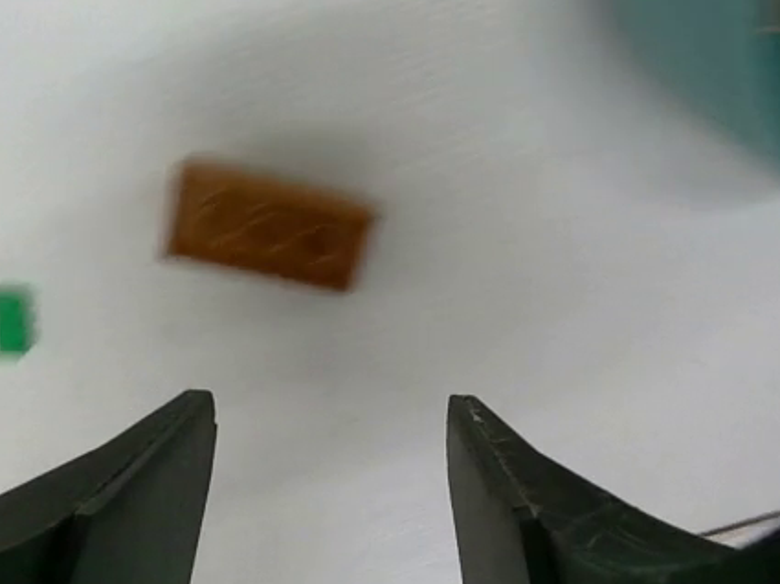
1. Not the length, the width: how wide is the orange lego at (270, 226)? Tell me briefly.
Just about 3.1 cm.
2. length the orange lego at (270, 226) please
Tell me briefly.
Roughly 6.2 cm at its longest.
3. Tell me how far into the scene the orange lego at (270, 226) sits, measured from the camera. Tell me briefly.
23.0 cm or so.
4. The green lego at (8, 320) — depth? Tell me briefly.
24.9 cm or so.
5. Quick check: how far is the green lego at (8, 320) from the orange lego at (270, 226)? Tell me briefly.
Around 10.0 cm.
